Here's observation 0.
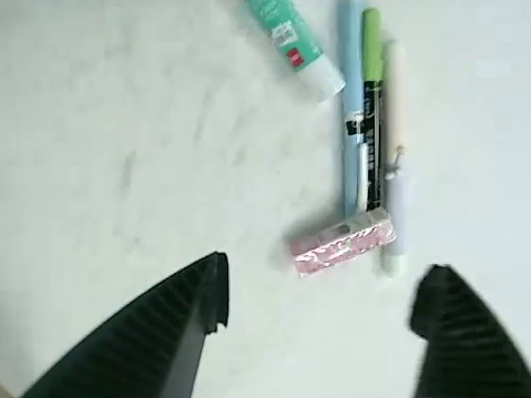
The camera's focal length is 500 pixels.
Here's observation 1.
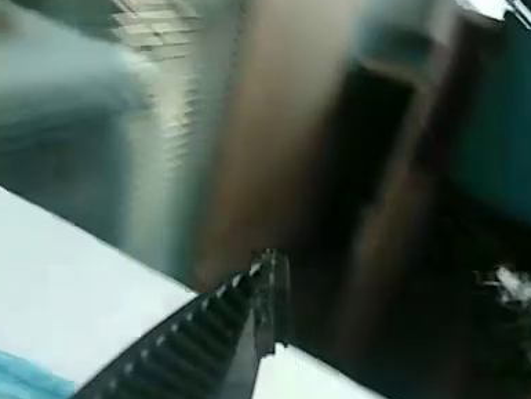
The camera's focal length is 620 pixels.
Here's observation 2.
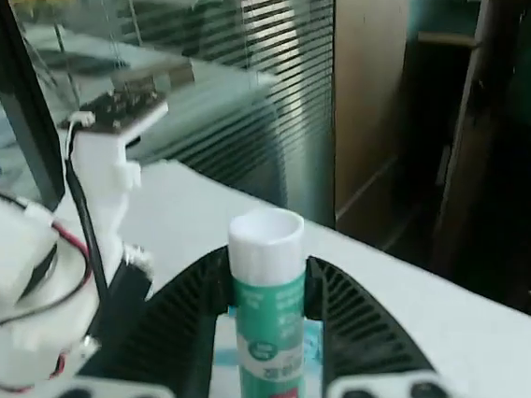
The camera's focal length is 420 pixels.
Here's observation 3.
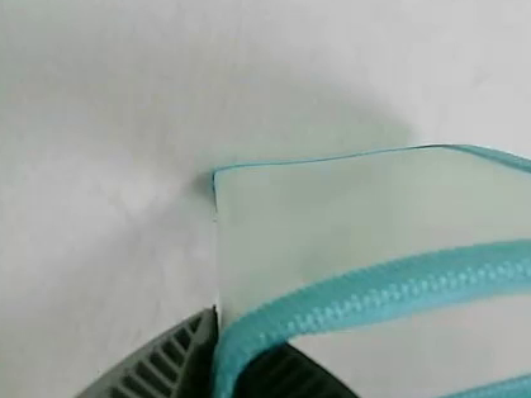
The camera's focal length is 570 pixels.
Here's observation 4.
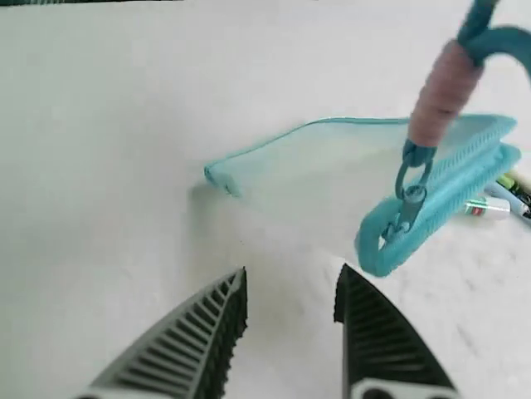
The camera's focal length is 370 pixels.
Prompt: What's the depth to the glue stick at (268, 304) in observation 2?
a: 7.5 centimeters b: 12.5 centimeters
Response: b: 12.5 centimeters

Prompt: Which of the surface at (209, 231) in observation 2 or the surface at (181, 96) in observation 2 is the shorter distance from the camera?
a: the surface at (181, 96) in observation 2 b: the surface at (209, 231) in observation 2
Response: b: the surface at (209, 231) in observation 2

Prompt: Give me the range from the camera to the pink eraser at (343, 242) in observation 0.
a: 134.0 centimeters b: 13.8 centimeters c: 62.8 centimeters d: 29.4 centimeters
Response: d: 29.4 centimeters

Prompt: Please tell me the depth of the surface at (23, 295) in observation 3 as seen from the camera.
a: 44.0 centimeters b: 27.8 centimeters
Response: b: 27.8 centimeters

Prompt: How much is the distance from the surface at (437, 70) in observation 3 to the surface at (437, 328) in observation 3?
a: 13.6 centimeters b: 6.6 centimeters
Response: a: 13.6 centimeters

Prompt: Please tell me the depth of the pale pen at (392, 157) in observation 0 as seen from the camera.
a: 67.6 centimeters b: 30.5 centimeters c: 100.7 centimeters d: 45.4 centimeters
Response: b: 30.5 centimeters

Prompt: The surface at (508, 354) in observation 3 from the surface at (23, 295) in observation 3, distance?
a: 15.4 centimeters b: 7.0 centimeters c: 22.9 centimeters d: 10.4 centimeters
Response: c: 22.9 centimeters

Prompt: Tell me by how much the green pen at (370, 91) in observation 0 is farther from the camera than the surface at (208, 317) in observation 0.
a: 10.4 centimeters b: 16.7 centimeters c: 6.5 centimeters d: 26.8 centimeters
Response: b: 16.7 centimeters

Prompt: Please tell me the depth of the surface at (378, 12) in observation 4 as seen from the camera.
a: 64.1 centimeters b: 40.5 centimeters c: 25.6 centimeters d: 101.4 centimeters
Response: b: 40.5 centimeters

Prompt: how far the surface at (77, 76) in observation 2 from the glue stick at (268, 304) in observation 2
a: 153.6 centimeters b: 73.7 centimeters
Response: b: 73.7 centimeters

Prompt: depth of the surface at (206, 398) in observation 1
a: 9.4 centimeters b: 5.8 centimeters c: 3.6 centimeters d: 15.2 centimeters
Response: a: 9.4 centimeters

